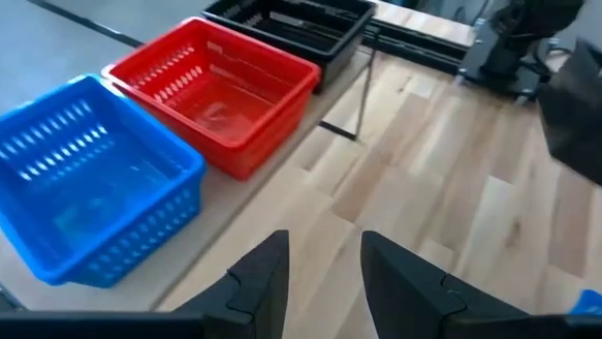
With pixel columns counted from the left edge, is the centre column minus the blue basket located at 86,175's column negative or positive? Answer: positive
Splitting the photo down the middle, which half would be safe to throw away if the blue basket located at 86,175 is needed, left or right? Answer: right
